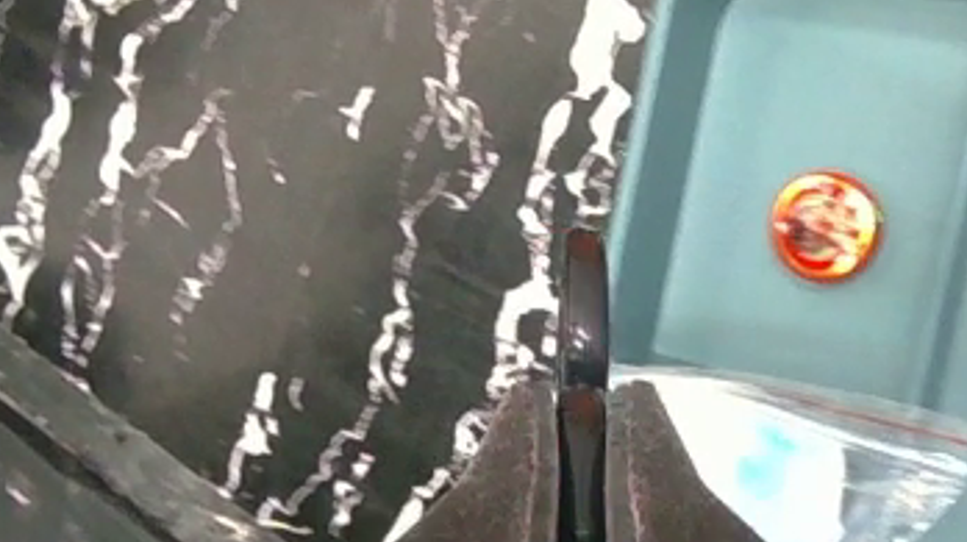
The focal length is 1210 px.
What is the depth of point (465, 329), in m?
0.34
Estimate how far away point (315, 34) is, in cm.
36.9
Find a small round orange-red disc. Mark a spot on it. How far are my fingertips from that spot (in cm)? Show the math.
Where the fingertips would meet: pixel (587, 400), depth ≈ 14.9 cm
Small round orange-red disc: pixel (823, 207), depth ≈ 28.4 cm
Ahead = object depth - fingertip depth = 28.4 - 14.9 = 13.5 cm
Right of the fingertips ≈ 5.4 cm
Down from the fingertips ≈ -2.8 cm
Total distance = √(ahead² + right² + down²) = √(13.5² + 5.4² + (-2.8)²) = 14.8 cm
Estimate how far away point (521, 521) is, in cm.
9.6
